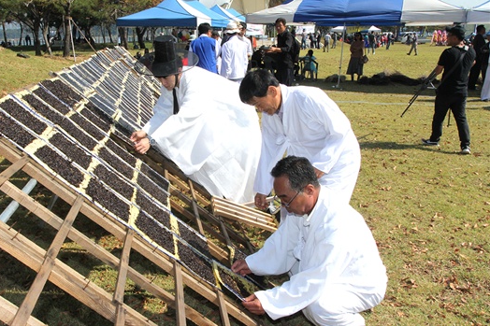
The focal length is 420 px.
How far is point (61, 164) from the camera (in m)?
2.861
